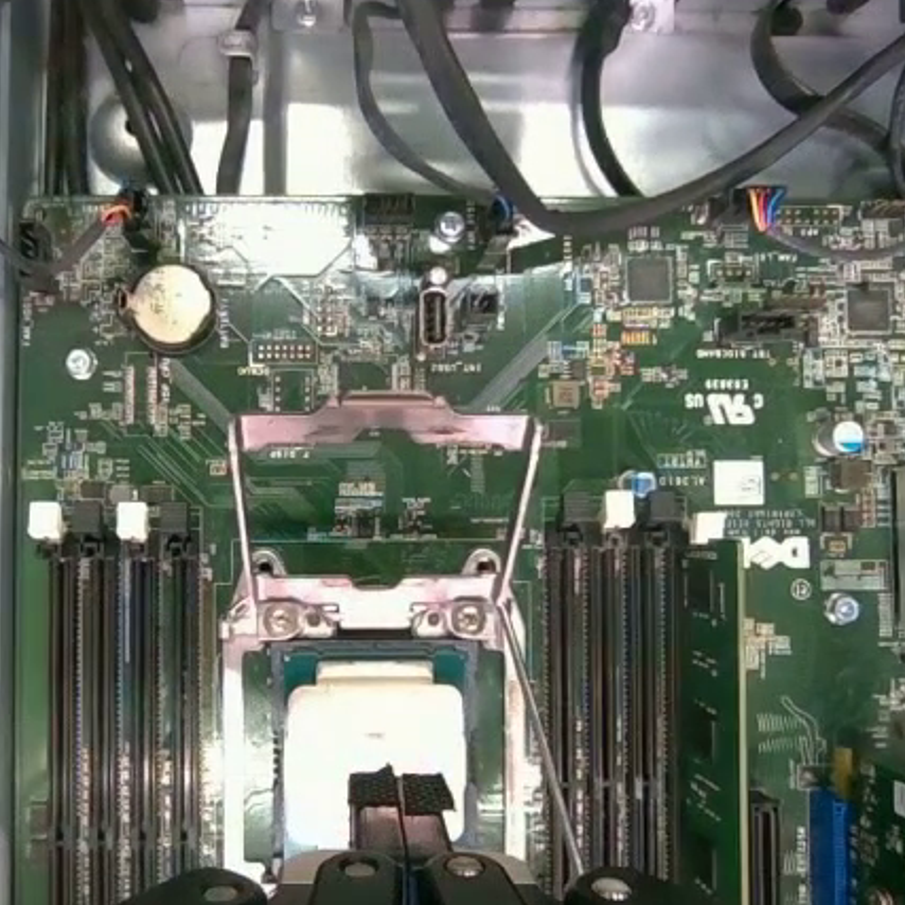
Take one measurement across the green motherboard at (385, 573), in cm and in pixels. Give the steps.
Real size ≈ 22.8 cm
Endpoints: (16, 563), (900, 587)
Size in pixels = √((900 − 16)² + (587 − 563)²) = 884 px
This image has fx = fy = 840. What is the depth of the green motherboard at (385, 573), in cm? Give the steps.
Distance from the camera = focal length × real size / size in pixels = 840 × 22.8 / 884 = 21.7 cm
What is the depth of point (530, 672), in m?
0.213
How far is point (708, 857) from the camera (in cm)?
19.4
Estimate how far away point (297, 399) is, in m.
0.215
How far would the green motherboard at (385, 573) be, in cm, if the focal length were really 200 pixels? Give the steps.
Distance from the camera = focal length × real size / size in pixels = 200 × 22.8 / 884 = 5.2 cm
